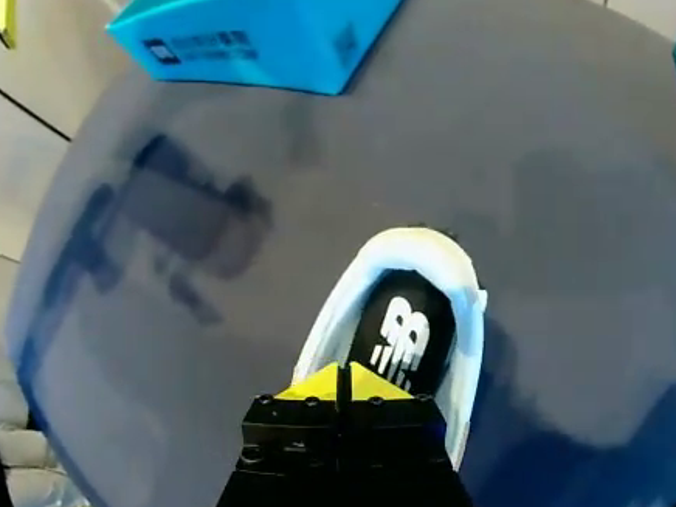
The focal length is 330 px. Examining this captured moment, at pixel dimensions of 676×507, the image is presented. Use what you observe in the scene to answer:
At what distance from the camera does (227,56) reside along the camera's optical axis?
304 millimetres

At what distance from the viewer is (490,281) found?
8.76 inches

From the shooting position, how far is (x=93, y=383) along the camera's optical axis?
30.5 centimetres

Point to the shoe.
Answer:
(450, 329)

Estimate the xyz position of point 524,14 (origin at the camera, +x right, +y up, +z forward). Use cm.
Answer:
(23.2, 29.8, 27.6)

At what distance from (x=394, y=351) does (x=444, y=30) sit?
0.35 meters

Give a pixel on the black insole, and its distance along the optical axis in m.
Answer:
[400,329], 0.177 m

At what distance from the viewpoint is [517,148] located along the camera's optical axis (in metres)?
0.24

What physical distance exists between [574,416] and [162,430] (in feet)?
1.22

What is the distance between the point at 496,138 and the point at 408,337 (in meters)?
0.19

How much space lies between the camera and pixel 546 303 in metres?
0.21

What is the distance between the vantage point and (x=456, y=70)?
27.8 centimetres

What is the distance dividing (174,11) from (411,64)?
26.3cm

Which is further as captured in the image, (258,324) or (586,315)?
(258,324)

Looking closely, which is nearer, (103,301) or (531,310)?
(531,310)

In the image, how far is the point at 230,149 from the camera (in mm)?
326

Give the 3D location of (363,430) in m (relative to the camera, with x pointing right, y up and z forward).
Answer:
(0.006, -0.046, 0.076)

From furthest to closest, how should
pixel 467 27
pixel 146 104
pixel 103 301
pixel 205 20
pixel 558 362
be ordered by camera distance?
pixel 146 104, pixel 103 301, pixel 467 27, pixel 205 20, pixel 558 362

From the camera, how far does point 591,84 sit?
0.762 feet
